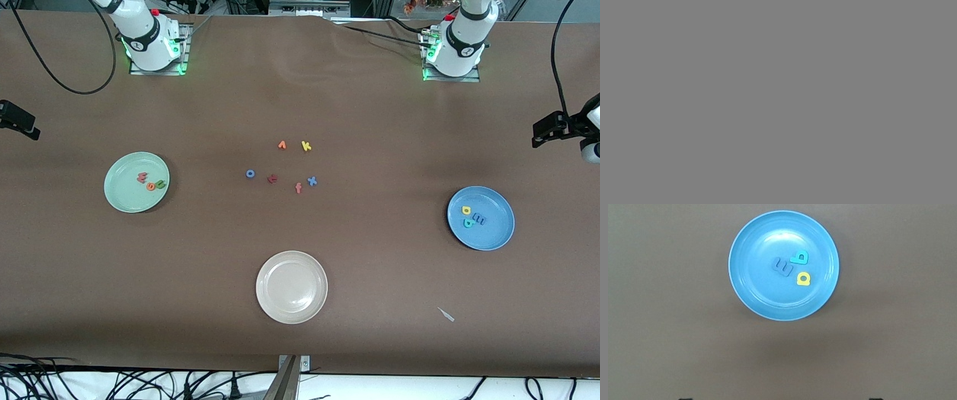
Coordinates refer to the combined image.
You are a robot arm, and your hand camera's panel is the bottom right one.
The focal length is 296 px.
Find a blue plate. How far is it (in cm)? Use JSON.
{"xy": [757, 294], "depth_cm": 54.9}
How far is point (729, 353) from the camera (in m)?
0.581
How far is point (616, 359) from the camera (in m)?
0.586
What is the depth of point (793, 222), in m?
0.523
